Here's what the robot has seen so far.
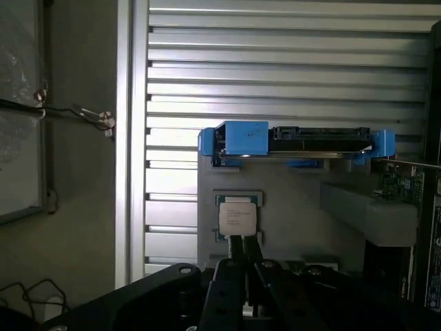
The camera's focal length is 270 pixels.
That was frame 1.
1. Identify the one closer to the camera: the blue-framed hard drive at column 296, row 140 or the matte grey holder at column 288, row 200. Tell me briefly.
The blue-framed hard drive is nearer.
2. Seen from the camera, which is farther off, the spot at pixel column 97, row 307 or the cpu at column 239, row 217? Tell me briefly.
Probably the cpu at column 239, row 217.
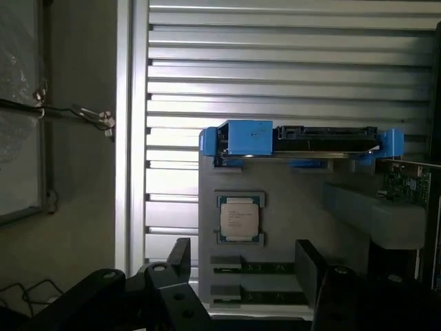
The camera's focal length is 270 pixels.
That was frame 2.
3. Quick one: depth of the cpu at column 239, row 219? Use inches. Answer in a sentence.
The camera is 11.8 in from the cpu at column 239, row 219.
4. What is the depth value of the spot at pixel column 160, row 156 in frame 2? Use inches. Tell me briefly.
Roughly 12.7 in from the viewpoint.
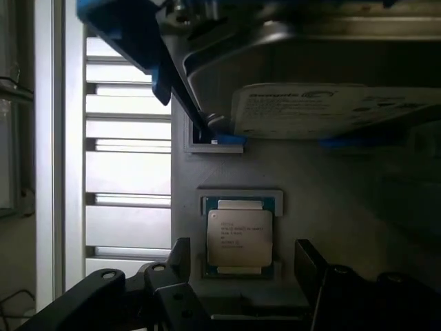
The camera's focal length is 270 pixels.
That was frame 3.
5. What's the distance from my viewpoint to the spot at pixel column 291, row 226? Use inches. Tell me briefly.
Around 7.3 in.
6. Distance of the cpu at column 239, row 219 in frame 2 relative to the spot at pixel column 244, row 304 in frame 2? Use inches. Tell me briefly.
~3.8 in
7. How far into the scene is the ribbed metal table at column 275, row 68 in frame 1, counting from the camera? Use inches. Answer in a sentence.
The ribbed metal table at column 275, row 68 in frame 1 sits about 12.5 in away.
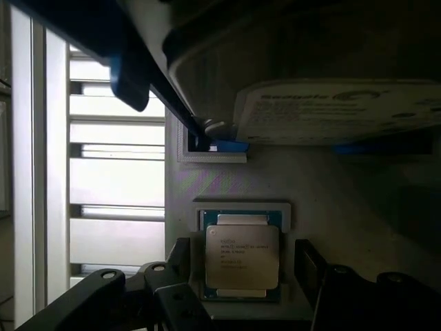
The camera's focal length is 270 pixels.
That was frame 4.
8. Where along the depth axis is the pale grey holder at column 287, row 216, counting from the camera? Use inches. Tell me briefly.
Somewhere near 6.1 in.
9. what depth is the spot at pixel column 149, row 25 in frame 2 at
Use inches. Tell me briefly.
It's about 12.4 in away.
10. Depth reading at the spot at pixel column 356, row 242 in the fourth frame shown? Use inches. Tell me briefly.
It's roughly 6.5 in from the lens.
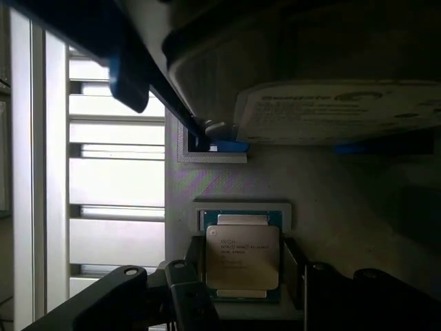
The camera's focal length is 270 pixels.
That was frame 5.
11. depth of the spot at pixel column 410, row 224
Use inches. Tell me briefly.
About 6.1 in from the camera.
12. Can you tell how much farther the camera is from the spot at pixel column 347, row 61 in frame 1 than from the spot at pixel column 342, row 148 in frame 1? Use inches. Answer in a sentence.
The spot at pixel column 347, row 61 in frame 1 sits 5.8 in further back.
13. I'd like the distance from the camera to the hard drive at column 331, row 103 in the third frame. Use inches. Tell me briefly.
The depth is 3.2 in.
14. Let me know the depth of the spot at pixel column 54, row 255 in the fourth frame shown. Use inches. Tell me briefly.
I'd estimate 7.0 in.
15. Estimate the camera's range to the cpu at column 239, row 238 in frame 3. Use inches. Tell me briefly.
I'd estimate 6.8 in.
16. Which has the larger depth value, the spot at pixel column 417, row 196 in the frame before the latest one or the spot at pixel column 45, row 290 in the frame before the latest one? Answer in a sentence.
I'd go with the spot at pixel column 45, row 290 in the frame before the latest one.
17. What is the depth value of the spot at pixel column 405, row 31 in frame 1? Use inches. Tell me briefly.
12.2 in, roughly.
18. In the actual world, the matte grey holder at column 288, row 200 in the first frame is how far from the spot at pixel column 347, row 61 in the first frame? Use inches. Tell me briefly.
About 7.0 in, straight-line.
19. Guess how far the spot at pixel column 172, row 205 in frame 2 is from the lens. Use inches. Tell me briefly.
About 12.7 in from the camera.
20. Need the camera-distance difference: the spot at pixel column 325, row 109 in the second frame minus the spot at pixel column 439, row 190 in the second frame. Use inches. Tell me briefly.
by 3.3 in
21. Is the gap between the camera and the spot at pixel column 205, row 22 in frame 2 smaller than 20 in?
yes
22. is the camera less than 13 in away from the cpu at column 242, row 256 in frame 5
yes
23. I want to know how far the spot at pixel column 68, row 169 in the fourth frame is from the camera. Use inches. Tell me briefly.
The depth is 6.9 in.
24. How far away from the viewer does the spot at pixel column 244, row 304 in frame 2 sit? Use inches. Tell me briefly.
I'd say 12.0 in.
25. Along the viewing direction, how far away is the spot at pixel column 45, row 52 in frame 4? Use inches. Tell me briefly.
About 6.9 in.
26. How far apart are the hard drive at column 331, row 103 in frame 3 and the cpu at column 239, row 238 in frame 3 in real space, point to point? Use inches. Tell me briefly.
About 4.5 in apart.
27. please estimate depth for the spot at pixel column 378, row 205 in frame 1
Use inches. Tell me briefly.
About 7.4 in.
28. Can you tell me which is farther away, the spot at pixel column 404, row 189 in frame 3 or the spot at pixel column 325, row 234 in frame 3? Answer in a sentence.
The more distant is the spot at pixel column 325, row 234 in frame 3.
